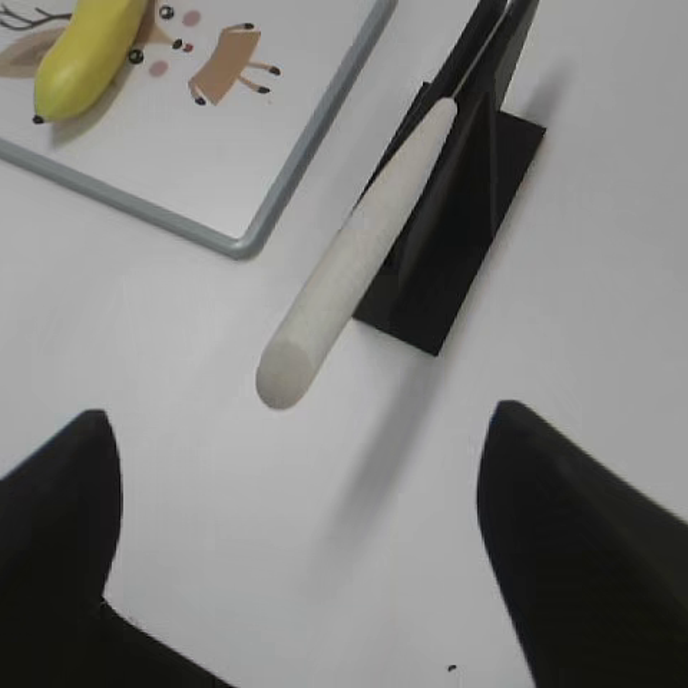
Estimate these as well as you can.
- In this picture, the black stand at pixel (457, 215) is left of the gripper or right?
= right
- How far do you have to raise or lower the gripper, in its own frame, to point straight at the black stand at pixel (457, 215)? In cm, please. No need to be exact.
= down 4
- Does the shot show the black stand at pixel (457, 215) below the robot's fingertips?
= no
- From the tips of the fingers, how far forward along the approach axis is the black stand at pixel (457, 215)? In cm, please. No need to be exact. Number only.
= 27
